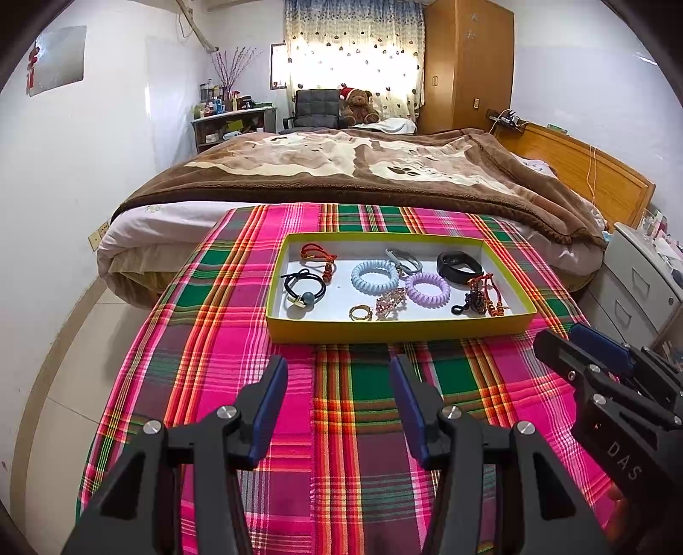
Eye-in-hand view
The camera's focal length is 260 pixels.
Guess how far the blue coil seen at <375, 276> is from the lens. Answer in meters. 0.310 m
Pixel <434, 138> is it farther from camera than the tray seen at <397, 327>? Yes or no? Yes
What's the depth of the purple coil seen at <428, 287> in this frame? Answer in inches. 11.8 in
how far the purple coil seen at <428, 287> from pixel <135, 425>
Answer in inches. 13.3 in
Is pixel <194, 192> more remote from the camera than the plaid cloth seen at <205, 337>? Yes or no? Yes
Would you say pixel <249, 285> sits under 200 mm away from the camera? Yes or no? No
